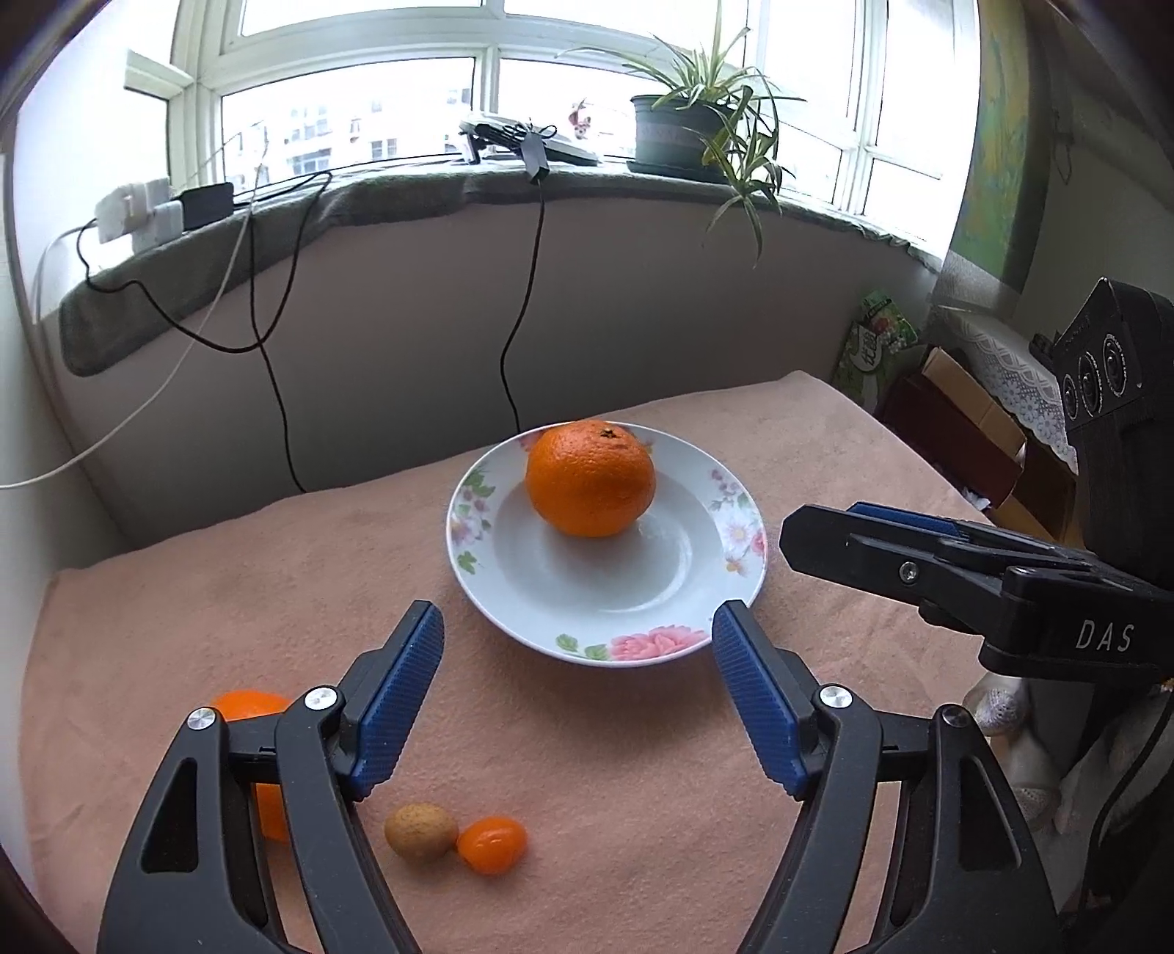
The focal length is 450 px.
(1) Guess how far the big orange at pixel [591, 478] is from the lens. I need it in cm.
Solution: It's about 23.9 cm away.
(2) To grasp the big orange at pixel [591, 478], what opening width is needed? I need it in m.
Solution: The big orange at pixel [591, 478]: about 0.074 m.
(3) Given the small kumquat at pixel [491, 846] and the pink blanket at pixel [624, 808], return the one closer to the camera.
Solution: The small kumquat, it seems.
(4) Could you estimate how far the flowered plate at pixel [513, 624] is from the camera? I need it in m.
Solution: 0.198 m, roughly.
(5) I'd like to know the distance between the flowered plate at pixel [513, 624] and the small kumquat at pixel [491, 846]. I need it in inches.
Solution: Approximately 4.0 in.
